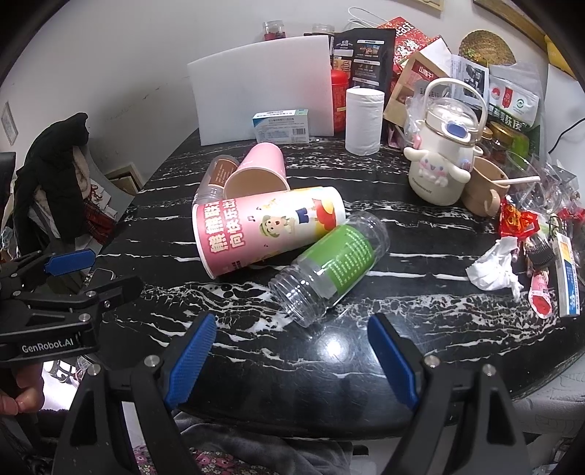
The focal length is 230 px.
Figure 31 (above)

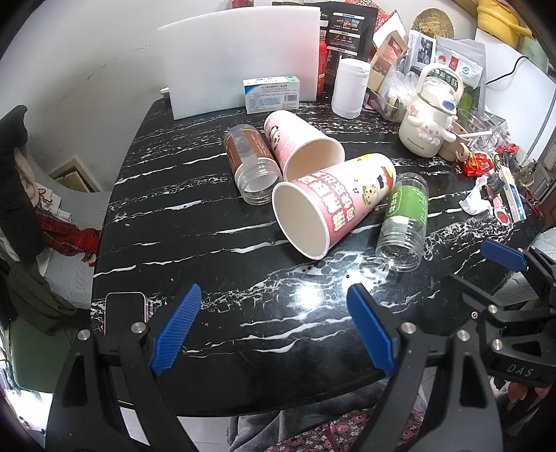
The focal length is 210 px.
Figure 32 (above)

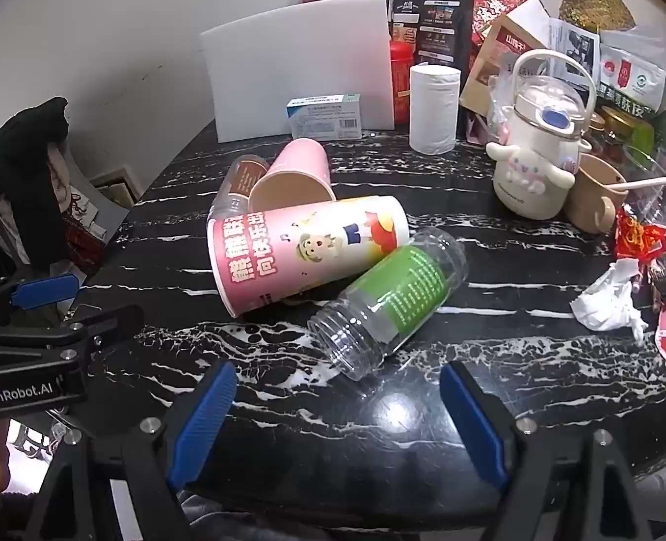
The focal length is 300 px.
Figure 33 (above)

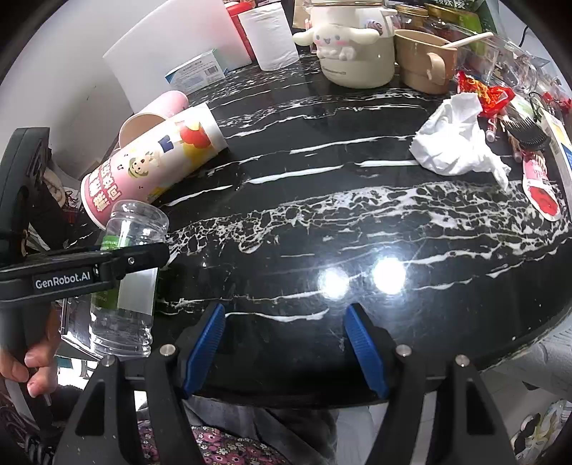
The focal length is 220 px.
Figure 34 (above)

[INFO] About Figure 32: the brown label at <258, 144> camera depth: 275 mm.
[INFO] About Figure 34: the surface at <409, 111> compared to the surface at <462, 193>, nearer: The surface at <462, 193>.
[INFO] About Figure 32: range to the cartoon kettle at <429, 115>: 271 mm.
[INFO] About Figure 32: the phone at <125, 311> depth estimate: 201 mm.
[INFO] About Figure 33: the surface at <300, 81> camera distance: 451 mm.
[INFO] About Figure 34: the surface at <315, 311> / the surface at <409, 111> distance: 233 mm.
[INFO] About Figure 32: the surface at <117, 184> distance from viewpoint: 329 mm.
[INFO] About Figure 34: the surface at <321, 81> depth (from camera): 244 mm.
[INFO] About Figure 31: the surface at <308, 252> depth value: 213 mm.
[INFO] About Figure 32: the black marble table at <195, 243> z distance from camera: 261 mm.
